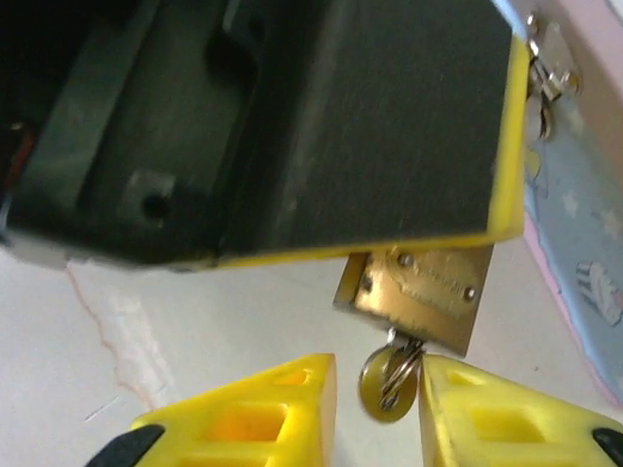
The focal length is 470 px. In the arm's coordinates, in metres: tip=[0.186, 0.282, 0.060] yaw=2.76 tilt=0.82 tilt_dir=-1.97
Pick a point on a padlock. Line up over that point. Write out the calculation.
Padlock: pixel (419, 287)
Where the gripper would land: (377, 377)
Gap right in the image: about 0.008 m
Gap up in the image: about 0.015 m
Image right, in the arm's axes = (cos(yaw), sin(yaw)) = (cos(2.76), sin(2.76)) = (-0.928, 0.372)
Image up, in the arm's axes = (-sin(yaw), cos(yaw)) = (-0.372, -0.928)
Move = gap right * image right + gap up * image up = 0.008 * (-0.928, 0.372) + 0.015 * (-0.372, -0.928) = (-0.013, -0.011) m
Goal = tip + move = (0.186, 0.282) + (-0.013, -0.011) = (0.173, 0.271) m
Length of the move = sqrt((-0.013)^2 + (-0.011)^2) = 0.017 m
Lined up before the move (within 0.02 m)? 0.017 < 0.02, so yes
